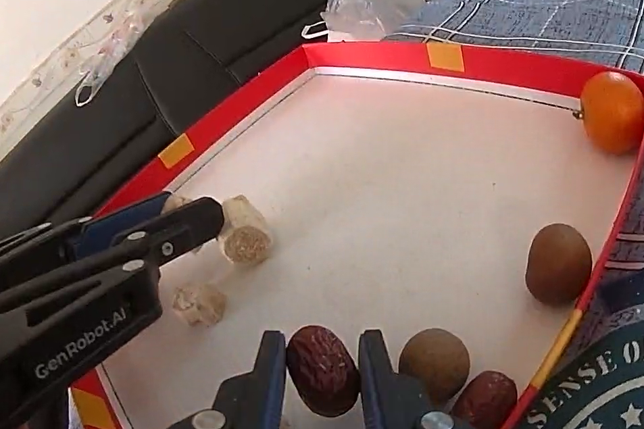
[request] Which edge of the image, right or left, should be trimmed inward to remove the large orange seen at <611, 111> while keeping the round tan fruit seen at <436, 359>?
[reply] right
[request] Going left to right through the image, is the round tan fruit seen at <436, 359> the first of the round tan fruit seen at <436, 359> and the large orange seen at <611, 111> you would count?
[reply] yes
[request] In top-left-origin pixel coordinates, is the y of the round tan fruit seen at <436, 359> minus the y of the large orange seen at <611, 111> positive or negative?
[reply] positive
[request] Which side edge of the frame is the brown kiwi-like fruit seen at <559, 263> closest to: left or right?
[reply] right
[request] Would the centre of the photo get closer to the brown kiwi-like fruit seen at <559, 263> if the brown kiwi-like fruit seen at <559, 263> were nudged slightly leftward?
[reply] yes
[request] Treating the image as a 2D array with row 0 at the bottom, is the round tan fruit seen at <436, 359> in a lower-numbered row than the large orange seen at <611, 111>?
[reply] yes
